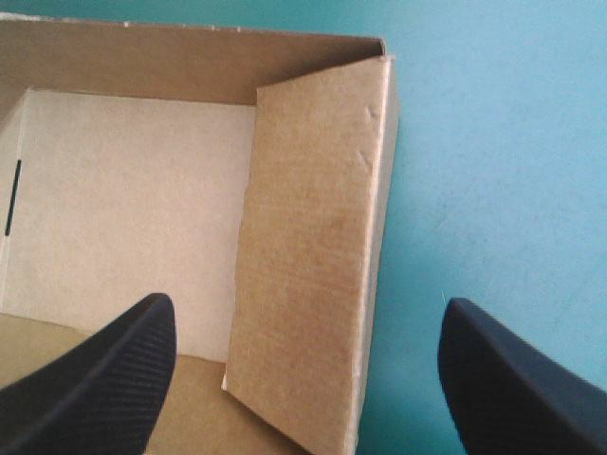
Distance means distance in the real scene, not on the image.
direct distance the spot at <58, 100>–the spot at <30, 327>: 16.4 centimetres
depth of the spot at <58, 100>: 34.8 centimetres
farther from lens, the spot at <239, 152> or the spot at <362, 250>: the spot at <239, 152>
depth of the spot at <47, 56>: 28.2 centimetres
